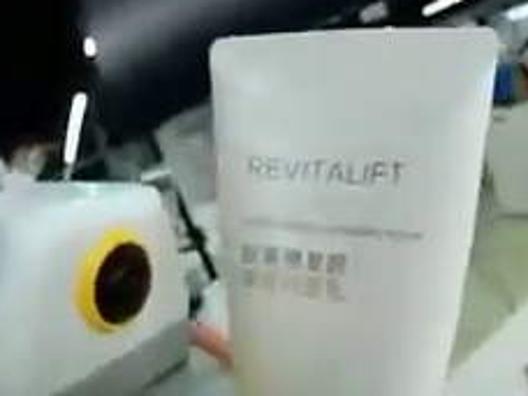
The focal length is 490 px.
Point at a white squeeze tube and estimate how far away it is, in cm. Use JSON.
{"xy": [350, 133], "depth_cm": 7.4}
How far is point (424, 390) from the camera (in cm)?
8.3
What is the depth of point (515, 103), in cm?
284.7
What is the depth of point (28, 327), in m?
0.10
